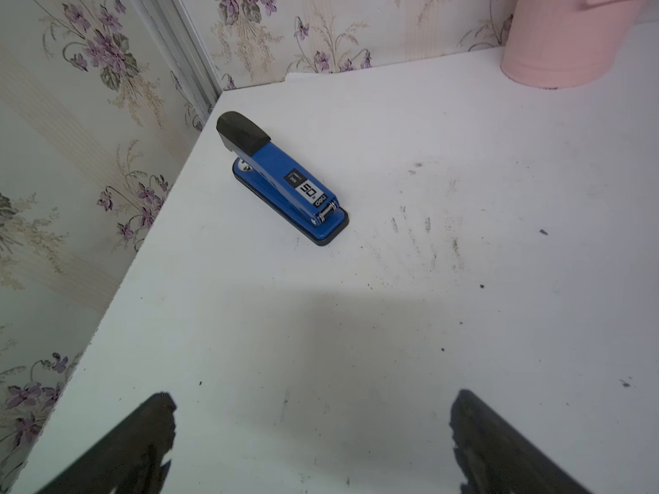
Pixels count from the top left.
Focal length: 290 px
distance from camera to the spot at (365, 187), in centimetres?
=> Roughly 26.5 centimetres.
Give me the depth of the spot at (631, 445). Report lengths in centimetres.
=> Roughly 14.5 centimetres.
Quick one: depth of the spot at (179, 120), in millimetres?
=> The depth is 413 millimetres.
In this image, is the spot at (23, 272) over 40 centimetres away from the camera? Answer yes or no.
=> No.
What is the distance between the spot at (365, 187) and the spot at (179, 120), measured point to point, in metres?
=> Roughly 0.323 metres in a straight line.
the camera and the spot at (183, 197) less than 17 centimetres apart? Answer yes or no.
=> No.
